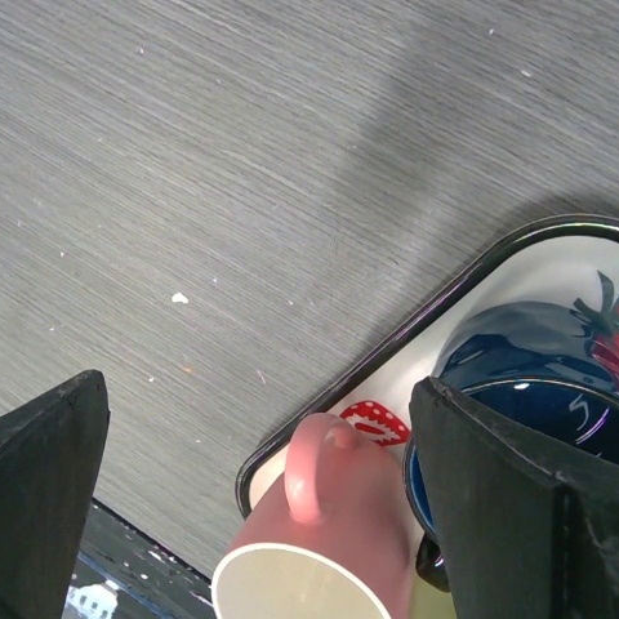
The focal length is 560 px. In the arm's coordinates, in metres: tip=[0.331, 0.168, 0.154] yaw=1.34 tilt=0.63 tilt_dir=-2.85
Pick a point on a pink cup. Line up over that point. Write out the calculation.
Pink cup: pixel (353, 551)
Where the gripper would land: (361, 261)
Gap right in the image ~ 0.020 m
Gap up in the image ~ -0.095 m
Image right, in the arm's axes = (cos(yaw), sin(yaw)) = (cos(1.34), sin(1.34)) = (0.229, 0.973)
Image up, in the arm's axes = (-sin(yaw), cos(yaw)) = (-0.973, 0.229)
Move = gap right * image right + gap up * image up = 0.020 * (0.229, 0.973) + (-0.095) * (-0.973, 0.229) = (0.097, -0.002) m
Target = tip + move = (0.331, 0.168) + (0.097, -0.002) = (0.428, 0.166) m
Length of the move = sqrt(0.097**2 + (-0.002)**2) = 0.097 m
Already lined up (within 0.02 m)? 0.097 >= 0.02, so no
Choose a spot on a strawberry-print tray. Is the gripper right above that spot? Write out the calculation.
Strawberry-print tray: pixel (582, 261)
Where the gripper would land: (361, 261)
Gap right in the image ~ 0.095 m
Gap up in the image ~ 0.011 m
Image right, in the arm's axes = (cos(yaw), sin(yaw)) = (cos(1.34), sin(1.34)) = (0.229, 0.973)
Image up, in the arm's axes = (-sin(yaw), cos(yaw)) = (-0.973, 0.229)
Move = gap right * image right + gap up * image up = 0.095 * (0.229, 0.973) + 0.011 * (-0.973, 0.229) = (0.011, 0.095) m
Target = tip + move = (0.331, 0.168) + (0.011, 0.095) = (0.342, 0.263) m
Length of the move = sqrt(0.011**2 + 0.095**2) = 0.096 m
Lined up (within 0.02 m)? 0.096 >= 0.02, so no
